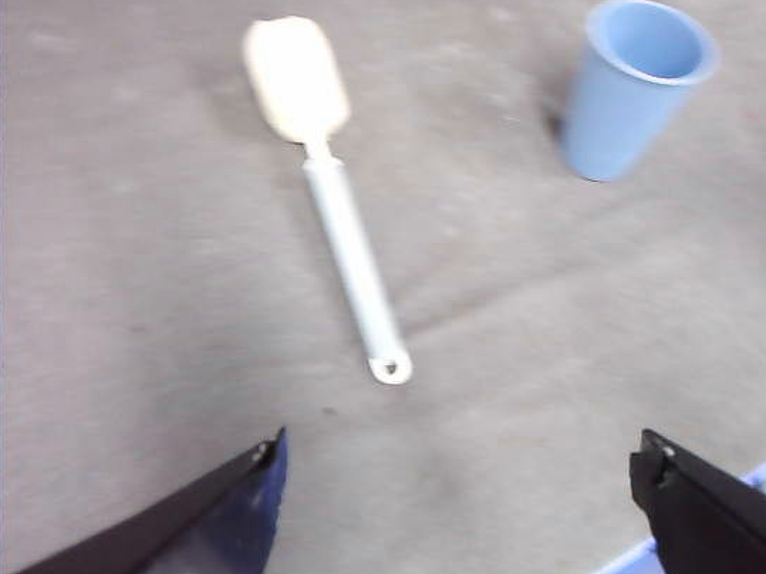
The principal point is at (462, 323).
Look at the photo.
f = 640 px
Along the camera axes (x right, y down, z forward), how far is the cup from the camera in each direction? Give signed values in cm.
(12.7, -18.5, 44.3)
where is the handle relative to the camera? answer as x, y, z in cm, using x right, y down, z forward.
(-4.4, 2.3, 38.8)
